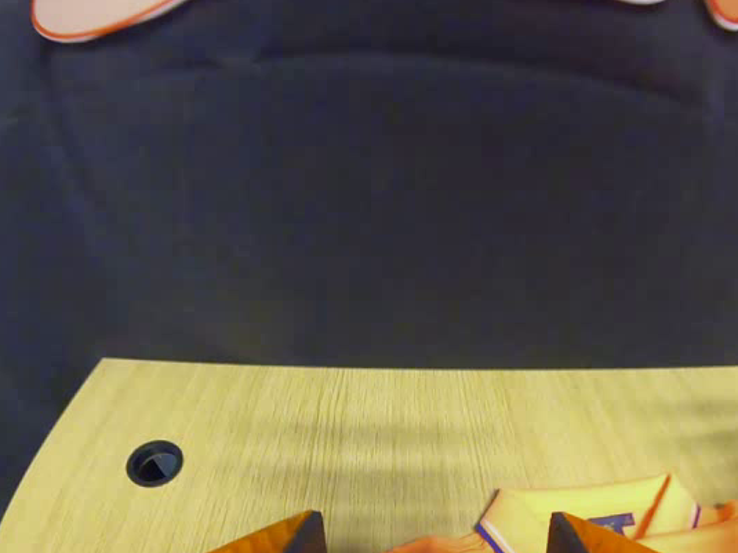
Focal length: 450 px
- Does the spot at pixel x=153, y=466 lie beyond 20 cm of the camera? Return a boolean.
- True
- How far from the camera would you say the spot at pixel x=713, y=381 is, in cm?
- 38.5 cm.
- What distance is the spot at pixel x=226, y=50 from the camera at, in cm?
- 26.3 cm.
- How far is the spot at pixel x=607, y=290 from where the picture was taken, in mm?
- 343 mm.
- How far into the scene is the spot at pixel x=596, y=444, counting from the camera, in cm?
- 32.7 cm.
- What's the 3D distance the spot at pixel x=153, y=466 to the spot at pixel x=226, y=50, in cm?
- 38.0 cm.
